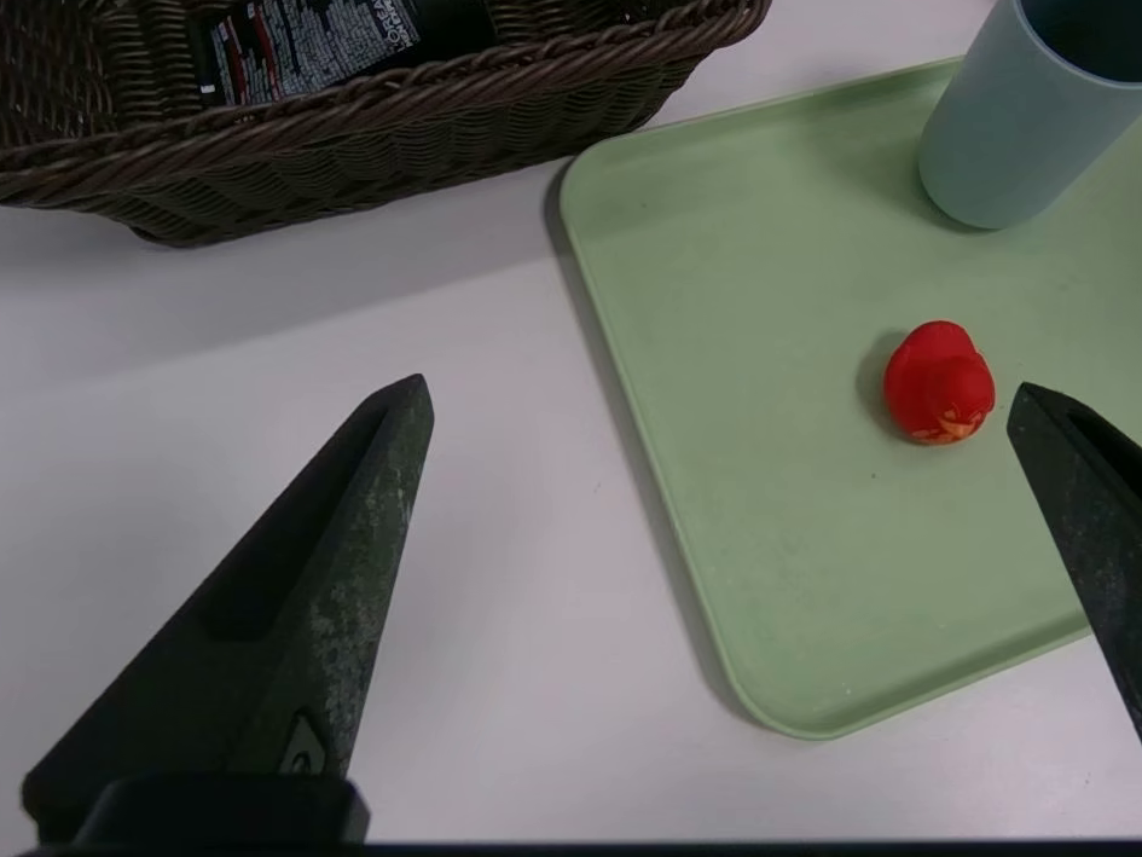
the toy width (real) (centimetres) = 4.2
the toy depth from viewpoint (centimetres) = 29.9
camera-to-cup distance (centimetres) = 28.0
